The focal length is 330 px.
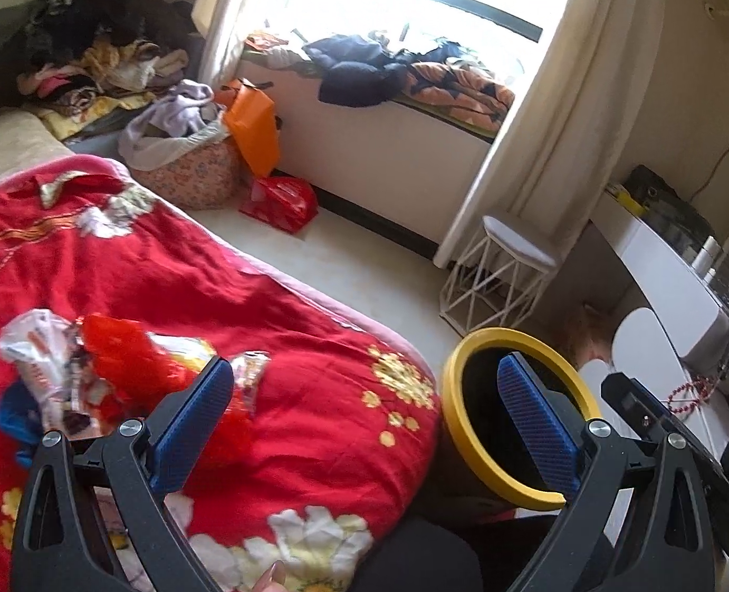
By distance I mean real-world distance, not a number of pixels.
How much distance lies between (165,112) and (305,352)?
1267 millimetres

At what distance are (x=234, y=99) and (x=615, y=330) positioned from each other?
6.015 feet

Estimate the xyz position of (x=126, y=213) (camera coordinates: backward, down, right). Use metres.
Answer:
(-0.380, -0.117, -0.356)

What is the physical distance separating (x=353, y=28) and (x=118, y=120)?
134.2 cm

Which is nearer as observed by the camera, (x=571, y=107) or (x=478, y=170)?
(x=571, y=107)

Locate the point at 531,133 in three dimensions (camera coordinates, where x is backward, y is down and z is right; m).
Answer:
(-0.966, -0.582, 0.617)

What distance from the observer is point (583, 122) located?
2.924 ft

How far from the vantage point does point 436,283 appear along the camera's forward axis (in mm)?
1426

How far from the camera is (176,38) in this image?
3.411 ft

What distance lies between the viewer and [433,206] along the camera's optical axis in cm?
142.1

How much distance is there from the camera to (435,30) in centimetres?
145.3

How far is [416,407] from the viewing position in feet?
1.080

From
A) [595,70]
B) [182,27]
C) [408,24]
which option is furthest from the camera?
[408,24]

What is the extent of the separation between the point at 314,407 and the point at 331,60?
1499 mm

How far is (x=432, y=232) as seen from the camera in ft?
4.893

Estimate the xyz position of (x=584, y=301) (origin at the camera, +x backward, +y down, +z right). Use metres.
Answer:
(-1.270, 0.043, 1.024)

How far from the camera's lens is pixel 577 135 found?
932 millimetres

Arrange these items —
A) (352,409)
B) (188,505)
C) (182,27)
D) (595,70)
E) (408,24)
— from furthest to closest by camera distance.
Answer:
(408,24) → (182,27) → (595,70) → (352,409) → (188,505)

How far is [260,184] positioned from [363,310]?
0.733 meters

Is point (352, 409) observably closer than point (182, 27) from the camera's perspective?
Yes

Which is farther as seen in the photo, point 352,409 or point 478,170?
point 478,170

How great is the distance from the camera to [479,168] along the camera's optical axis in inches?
48.96

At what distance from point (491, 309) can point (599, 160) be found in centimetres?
80.4
